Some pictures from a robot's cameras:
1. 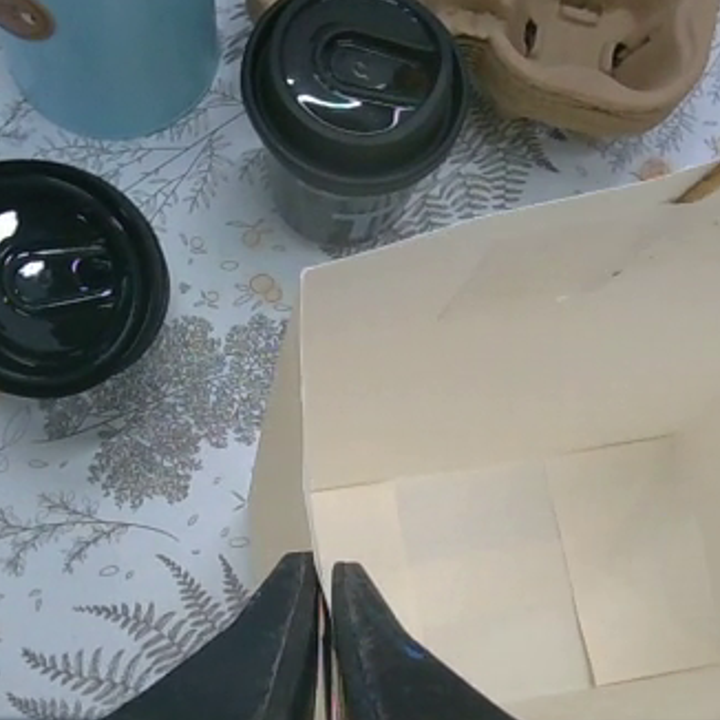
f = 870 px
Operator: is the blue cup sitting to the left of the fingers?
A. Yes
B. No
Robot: A
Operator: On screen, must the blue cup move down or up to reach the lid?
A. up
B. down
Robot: B
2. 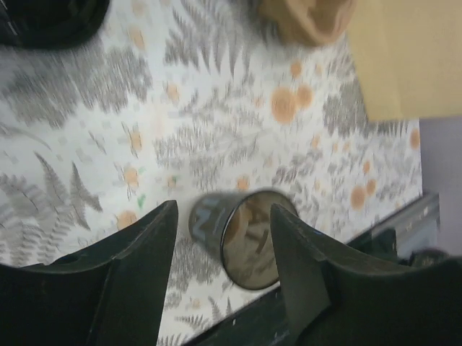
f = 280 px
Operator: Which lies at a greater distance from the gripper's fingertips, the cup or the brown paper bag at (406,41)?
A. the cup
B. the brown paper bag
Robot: B
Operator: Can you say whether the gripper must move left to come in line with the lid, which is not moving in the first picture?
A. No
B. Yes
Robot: B
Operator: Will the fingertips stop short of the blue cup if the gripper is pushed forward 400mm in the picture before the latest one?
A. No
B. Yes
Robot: A
